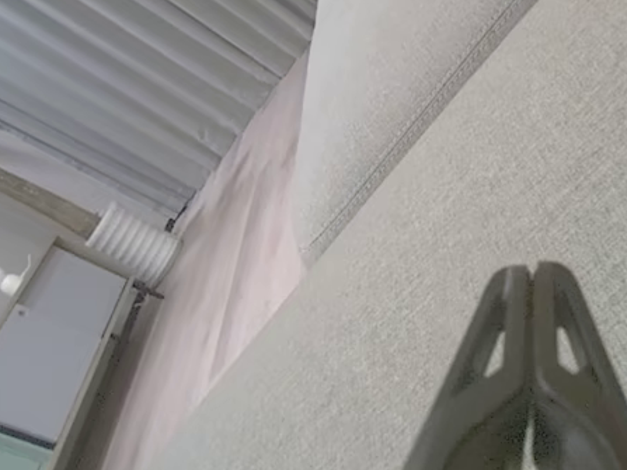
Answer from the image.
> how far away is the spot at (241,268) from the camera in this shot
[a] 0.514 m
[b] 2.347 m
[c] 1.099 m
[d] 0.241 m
[b]
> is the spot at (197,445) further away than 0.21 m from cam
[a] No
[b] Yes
[b]
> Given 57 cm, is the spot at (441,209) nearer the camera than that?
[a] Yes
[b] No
[a]
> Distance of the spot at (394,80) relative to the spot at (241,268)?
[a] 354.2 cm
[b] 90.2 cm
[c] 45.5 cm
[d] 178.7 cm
[d]
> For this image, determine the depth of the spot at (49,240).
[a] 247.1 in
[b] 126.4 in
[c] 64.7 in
[b]
